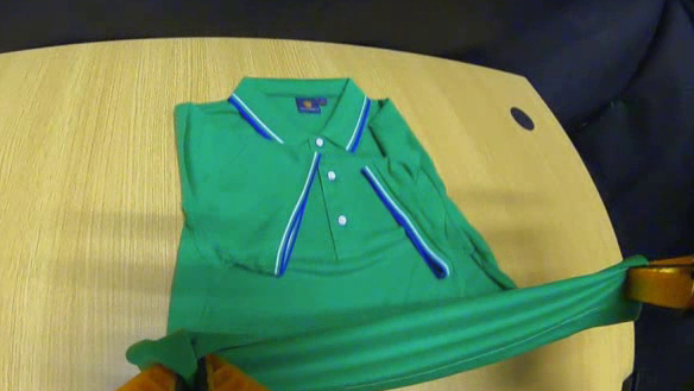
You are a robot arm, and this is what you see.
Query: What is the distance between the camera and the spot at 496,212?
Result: 0.483 meters.
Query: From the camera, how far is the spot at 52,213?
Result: 0.298 meters.
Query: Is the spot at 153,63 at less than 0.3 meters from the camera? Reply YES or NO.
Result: NO.
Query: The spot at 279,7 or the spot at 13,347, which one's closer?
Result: The spot at 13,347.
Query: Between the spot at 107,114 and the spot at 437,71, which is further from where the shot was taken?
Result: The spot at 437,71.
